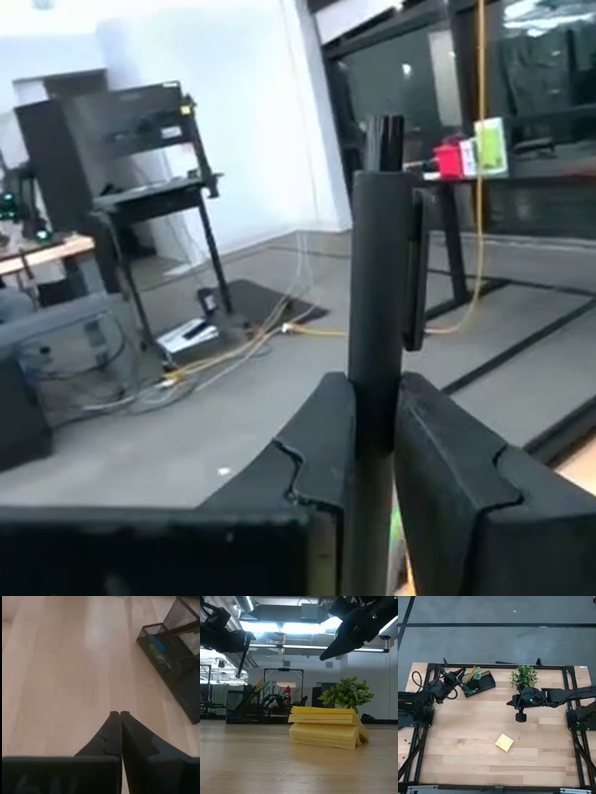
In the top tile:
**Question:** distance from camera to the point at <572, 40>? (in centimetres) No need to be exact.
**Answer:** Looks like 325 centimetres.

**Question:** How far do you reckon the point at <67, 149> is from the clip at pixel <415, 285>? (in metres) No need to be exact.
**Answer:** ~3.42 metres

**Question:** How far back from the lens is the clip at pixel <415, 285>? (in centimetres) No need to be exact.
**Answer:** I'd say 10 centimetres.

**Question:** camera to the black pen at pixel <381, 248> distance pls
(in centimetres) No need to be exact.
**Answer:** Close to 9 centimetres.

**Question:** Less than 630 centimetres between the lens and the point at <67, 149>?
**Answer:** yes

